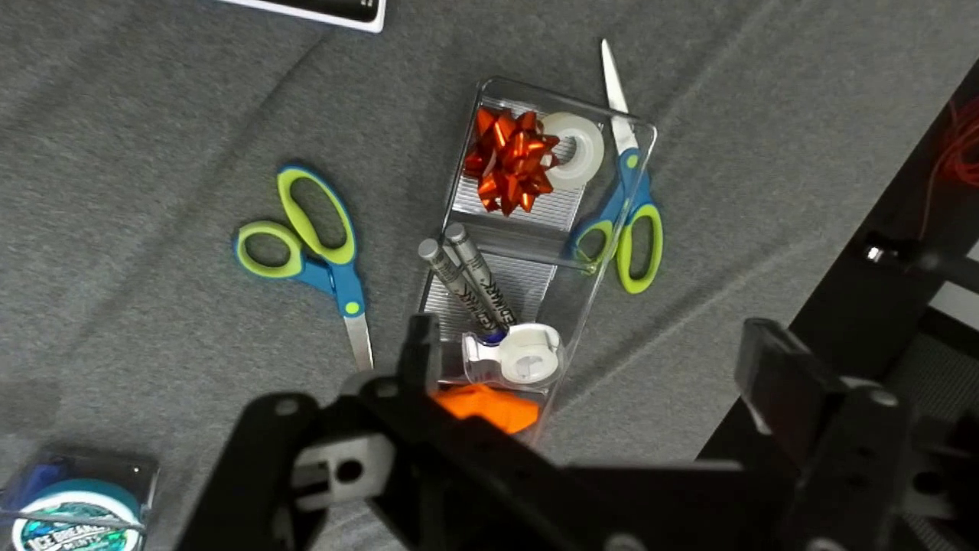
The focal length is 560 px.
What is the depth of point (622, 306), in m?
0.505
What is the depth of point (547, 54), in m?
0.397
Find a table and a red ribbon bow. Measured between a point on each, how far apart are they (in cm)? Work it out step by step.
Table: at (229, 115), depth ≈ 35.8 cm
Red ribbon bow: at (512, 160), depth ≈ 34.1 cm
Gap in the image plane ≈ 18.3 cm
Depth gap = 35.8 - 34.1 = 1.7 cm
Straight-line distance = sqrt(gap in the image plane^2 + depth gap^2) = sqrt(18.3^2 + 1.7^2) = 18.4 cm
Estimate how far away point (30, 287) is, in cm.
37.1
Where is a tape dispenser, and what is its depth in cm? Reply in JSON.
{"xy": [528, 344], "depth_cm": 42.6}
